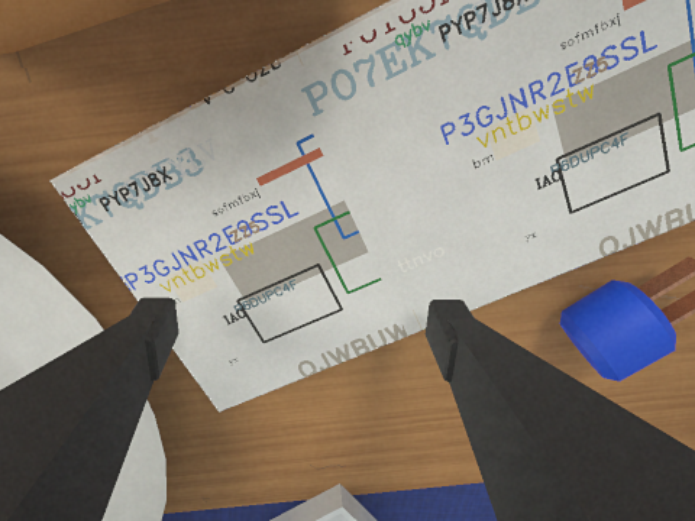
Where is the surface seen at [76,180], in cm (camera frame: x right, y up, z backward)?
(-6.7, 2.0, -11.2)

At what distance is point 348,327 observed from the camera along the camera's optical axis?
13.7 centimetres

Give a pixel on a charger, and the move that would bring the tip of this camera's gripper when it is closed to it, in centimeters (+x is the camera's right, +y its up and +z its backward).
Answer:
[633,320], offset (9.4, -0.3, -2.7)

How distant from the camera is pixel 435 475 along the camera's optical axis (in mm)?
197

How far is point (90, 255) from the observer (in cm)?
14.4

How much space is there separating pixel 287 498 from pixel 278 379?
0.272ft

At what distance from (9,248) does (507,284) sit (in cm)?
13.5

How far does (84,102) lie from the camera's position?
126mm

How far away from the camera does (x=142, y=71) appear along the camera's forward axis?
0.124 metres

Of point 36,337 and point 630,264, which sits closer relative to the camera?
point 36,337

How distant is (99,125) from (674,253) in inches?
7.18

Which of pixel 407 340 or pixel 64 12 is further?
pixel 407 340

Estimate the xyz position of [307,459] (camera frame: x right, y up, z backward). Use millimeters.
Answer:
(-16, -79, -188)

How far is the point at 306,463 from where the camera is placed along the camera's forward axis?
0.619 feet

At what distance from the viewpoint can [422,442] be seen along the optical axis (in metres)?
0.189

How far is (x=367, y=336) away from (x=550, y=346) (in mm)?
76

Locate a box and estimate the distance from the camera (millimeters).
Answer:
(404, 177), 120 millimeters

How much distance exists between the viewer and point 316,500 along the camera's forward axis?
19.5cm

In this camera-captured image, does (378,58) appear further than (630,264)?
No
